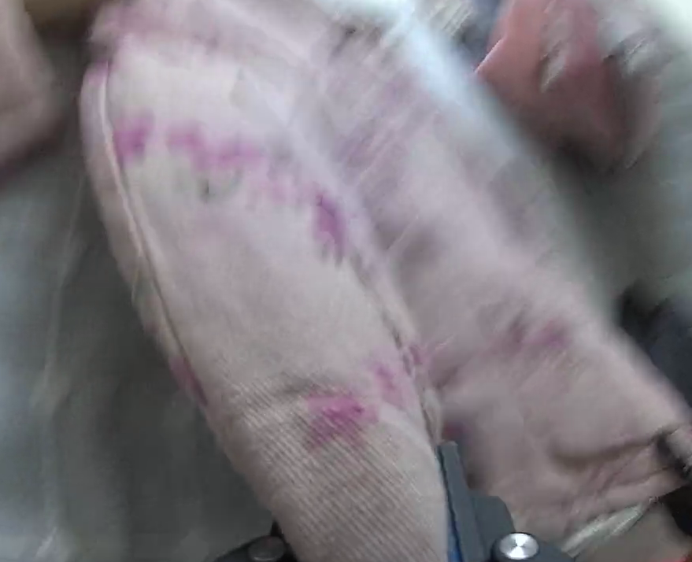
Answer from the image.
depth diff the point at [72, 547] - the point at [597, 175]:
-1.13 meters
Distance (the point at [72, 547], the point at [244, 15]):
0.41 meters
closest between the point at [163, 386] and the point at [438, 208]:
The point at [163, 386]
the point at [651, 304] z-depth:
1.09 meters
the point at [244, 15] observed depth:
0.38 meters
